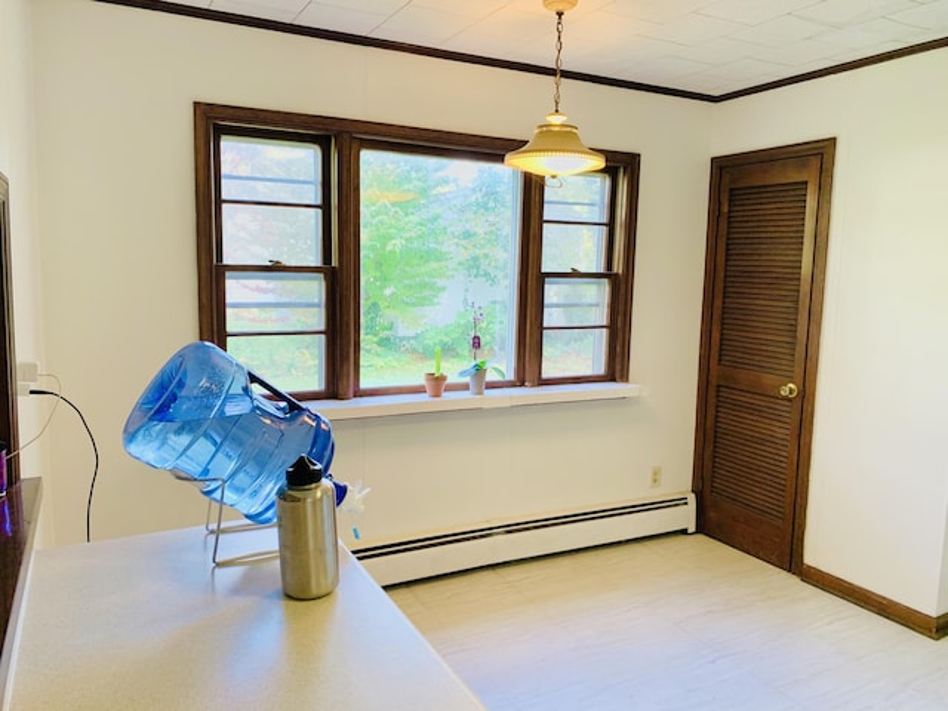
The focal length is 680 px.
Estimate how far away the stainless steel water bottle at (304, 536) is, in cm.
135.9
